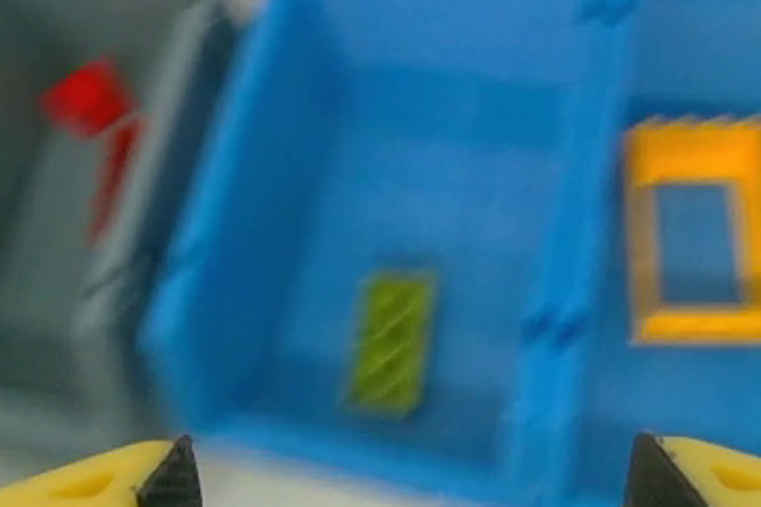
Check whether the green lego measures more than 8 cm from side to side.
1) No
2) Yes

1

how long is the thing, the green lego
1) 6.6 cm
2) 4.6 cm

1

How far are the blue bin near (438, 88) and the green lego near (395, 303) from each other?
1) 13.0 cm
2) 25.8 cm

1

